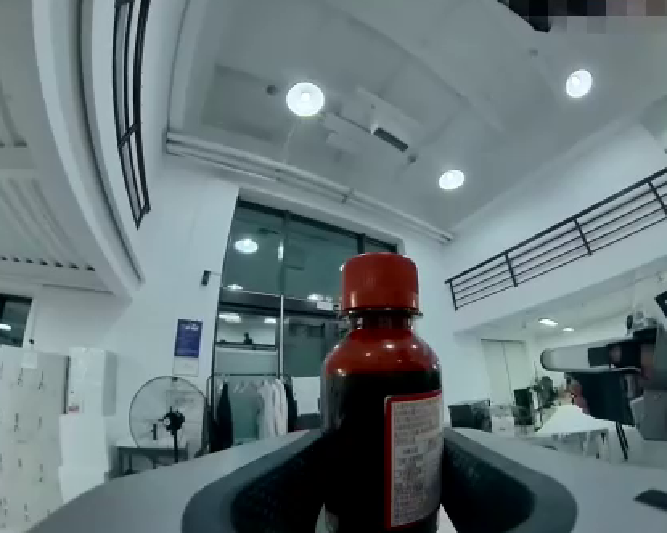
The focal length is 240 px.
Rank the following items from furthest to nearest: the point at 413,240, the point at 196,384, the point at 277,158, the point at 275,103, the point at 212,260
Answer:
the point at 413,240 > the point at 277,158 > the point at 275,103 > the point at 212,260 > the point at 196,384

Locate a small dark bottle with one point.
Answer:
[381, 421]

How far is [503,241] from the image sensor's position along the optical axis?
190.79 inches

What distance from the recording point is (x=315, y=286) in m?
4.597

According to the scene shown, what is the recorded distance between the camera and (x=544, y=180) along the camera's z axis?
4.367m

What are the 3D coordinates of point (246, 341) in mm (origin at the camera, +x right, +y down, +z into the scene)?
(-1338, 1088, 3526)

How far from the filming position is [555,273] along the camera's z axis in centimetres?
354.3

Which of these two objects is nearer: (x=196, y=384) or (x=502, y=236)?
(x=196, y=384)

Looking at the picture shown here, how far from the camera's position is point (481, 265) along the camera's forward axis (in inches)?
200.34

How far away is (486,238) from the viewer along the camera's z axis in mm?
5358

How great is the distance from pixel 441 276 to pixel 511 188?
298.6 cm

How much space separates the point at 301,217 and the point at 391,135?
2.381 m

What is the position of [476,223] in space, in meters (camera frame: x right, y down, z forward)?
(3.725, -1.259, 5.802)

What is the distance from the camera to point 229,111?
4.303 m

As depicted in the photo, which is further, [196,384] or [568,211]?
[568,211]

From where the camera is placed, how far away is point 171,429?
5.725ft

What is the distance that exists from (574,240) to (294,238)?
5.455 meters

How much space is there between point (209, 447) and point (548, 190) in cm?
761.9
